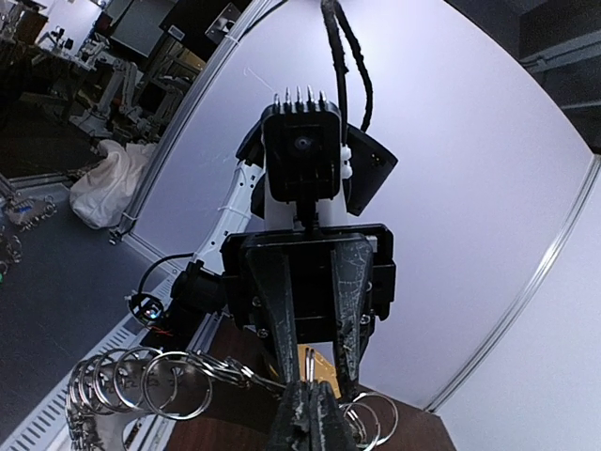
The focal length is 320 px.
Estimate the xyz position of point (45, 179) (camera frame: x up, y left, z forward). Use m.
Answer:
(0.111, 0.669, 0.629)

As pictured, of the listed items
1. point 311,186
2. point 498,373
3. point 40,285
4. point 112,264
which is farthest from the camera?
point 498,373

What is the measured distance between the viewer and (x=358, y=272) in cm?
15.0

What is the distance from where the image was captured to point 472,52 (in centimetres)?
63.6

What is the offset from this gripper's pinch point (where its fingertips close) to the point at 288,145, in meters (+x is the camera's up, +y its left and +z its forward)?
(0.090, 0.009, 0.049)

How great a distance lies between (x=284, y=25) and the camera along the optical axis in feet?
2.049

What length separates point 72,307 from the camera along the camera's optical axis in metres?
0.403

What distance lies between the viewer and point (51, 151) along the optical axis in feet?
7.261

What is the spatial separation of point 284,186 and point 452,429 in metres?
0.923

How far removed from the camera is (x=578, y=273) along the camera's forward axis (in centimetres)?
62.8

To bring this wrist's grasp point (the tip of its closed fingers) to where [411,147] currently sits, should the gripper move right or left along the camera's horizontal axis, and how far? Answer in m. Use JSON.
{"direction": "right", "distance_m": 0.243}

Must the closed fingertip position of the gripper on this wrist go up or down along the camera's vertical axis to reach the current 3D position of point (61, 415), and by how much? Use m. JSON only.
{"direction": "down", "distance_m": 0.169}

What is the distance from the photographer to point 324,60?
64.4 cm

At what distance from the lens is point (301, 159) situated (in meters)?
0.147

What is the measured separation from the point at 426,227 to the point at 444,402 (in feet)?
1.843

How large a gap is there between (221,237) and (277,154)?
37.6 cm

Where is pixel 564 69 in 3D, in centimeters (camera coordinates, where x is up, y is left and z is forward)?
(142.8, -241.4, 202.7)

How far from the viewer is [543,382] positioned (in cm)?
55.4

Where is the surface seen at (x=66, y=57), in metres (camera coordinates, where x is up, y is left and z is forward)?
(1.907, 2.755, 2.617)

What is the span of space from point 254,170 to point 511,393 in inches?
32.18

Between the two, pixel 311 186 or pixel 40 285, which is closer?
pixel 311 186

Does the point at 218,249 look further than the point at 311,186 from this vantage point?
Yes

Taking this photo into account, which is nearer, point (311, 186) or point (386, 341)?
point (311, 186)

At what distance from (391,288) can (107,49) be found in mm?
4384

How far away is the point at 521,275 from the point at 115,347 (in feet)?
3.224

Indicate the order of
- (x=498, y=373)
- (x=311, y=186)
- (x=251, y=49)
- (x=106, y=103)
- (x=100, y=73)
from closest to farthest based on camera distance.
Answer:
1. (x=311, y=186)
2. (x=251, y=49)
3. (x=498, y=373)
4. (x=106, y=103)
5. (x=100, y=73)

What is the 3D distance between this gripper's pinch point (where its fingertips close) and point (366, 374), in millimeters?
822
